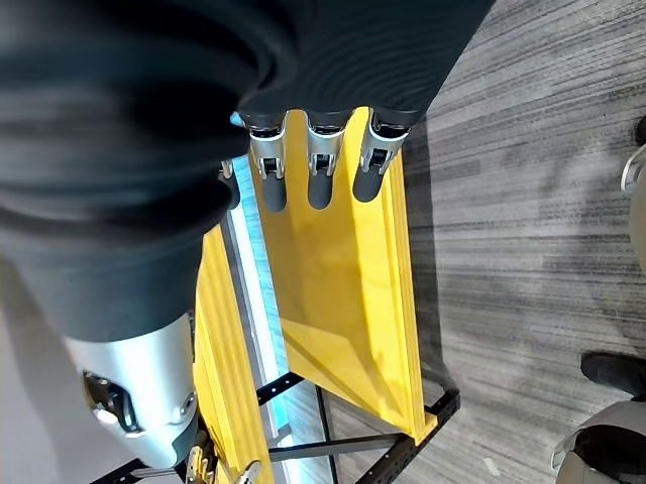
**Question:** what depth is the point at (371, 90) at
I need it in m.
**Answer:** around 0.081m

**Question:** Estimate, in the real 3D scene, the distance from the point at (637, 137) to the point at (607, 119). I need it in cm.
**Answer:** around 4.6cm

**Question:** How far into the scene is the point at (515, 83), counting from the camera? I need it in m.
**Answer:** around 0.517m

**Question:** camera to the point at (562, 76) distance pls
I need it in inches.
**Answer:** around 18.7in

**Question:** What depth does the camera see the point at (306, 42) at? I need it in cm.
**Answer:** around 6.2cm

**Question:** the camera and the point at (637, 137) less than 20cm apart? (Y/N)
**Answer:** N

